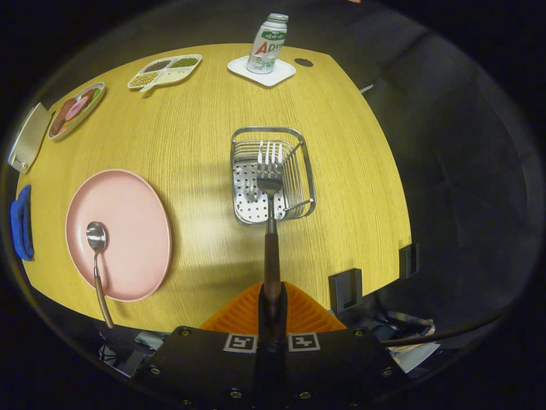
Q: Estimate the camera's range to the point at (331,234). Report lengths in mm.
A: About 285 millimetres
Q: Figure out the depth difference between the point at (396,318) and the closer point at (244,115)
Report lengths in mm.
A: About 459 millimetres
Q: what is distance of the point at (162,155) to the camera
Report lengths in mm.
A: About 244 millimetres
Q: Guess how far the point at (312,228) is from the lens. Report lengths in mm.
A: About 279 millimetres
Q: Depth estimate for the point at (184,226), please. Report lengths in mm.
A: About 234 millimetres
